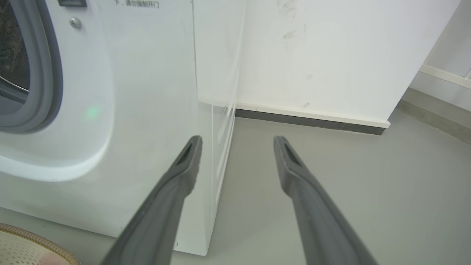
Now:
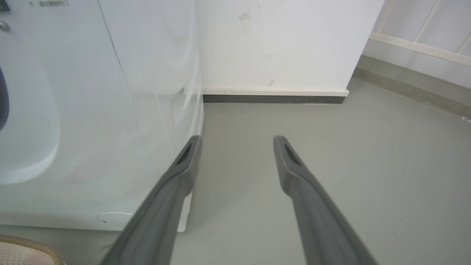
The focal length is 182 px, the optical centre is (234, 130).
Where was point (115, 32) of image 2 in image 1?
[196, 40]
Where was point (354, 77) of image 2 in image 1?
[397, 109]
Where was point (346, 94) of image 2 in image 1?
[387, 125]
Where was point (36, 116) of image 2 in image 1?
[88, 115]
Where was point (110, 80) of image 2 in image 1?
[180, 90]
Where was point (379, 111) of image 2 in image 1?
[423, 148]
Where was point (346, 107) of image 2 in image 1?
[384, 139]
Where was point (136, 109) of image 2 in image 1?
[197, 123]
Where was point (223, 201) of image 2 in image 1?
[247, 225]
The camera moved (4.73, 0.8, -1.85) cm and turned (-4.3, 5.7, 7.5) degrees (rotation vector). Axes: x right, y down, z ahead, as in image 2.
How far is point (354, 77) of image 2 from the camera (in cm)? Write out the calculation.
In image 1: (397, 109)
Lens distortion: too large to triangulate
Depth by eye ≈ 111.6 cm
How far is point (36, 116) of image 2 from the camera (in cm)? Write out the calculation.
In image 1: (88, 115)
Lens distortion: too large to triangulate
Depth by eye ≈ 20.9 cm
